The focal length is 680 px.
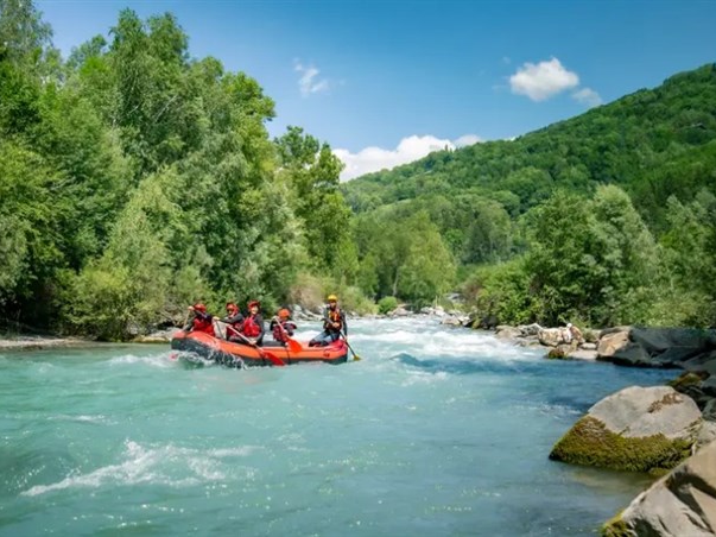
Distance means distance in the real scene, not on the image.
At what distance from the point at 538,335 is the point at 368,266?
47758 mm

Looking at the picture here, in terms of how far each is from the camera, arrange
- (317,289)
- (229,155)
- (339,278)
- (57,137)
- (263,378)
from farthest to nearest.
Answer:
(339,278) > (317,289) > (229,155) > (57,137) > (263,378)

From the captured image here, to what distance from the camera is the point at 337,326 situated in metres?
19.4

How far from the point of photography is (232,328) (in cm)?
1767

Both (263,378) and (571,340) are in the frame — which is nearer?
(263,378)

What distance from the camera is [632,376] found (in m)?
16.8

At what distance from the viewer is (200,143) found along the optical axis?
28780mm

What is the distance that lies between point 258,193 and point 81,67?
459 inches

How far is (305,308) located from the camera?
43368 millimetres

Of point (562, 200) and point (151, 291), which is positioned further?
point (562, 200)

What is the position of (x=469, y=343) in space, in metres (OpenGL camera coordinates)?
(4.19, -2.83, -25.61)

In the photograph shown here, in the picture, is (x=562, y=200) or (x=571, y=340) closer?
(x=571, y=340)

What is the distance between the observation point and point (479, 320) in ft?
124

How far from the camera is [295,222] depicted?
120ft

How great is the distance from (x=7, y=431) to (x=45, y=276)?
43.8ft

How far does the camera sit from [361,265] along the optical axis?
7353cm

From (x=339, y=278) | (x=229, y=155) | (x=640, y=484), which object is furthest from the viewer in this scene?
(x=339, y=278)

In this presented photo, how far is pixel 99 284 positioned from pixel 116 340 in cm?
224

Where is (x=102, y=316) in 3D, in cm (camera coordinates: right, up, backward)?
(-806, -152, -2123)

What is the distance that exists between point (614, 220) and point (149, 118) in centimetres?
2076

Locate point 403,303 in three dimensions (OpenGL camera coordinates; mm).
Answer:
(4993, -3889, -75458)

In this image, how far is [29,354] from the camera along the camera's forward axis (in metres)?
17.1

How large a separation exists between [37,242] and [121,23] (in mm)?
12614
